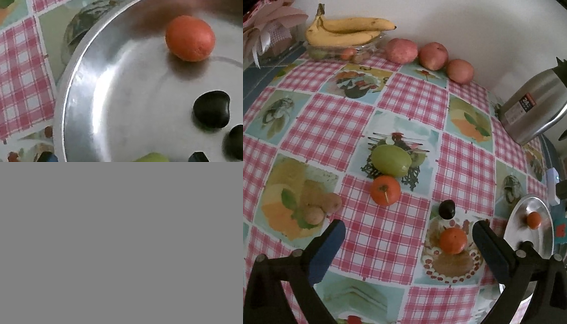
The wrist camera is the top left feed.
Question: To pick up the orange tangerine near 190,38, how wide is it across? (Unit: inches) Return JSON.
Answer: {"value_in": 1.6}

Question: How far away from the viewer does the orange tangerine near 190,38 sit? (Unit: inches) Return JSON.
Answer: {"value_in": 6.7}

